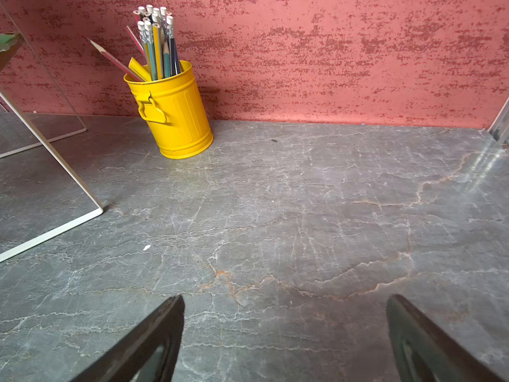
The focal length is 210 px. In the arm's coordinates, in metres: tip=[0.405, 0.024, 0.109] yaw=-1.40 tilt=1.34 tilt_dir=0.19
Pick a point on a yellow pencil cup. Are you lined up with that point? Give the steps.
Yellow pencil cup: pixel (171, 110)
Spot straight below the gripper: (291, 369)
Gap right in the image ≈ -0.159 m
Gap up in the image ≈ 0.256 m
Image right, in the arm's axes = (cos(yaw), sin(yaw)) = (cos(-1.40), sin(-1.40)) = (0.170, -0.985)
Image up, in the arm's axes = (-sin(yaw), cos(yaw)) = (0.985, 0.170)
Move = gap right × image right + gap up × image up = -0.159 × (0.170, -0.985) + 0.256 × (0.985, 0.170) = (0.225, 0.200) m
New position = tip + move = (0.405, 0.024) + (0.225, 0.200) = (0.630, 0.224) m
Distance to move = √(0.225² + 0.200²) = 0.301 m
Lined up (within 0.02 m)? 0.301 ≥ 0.02, so no
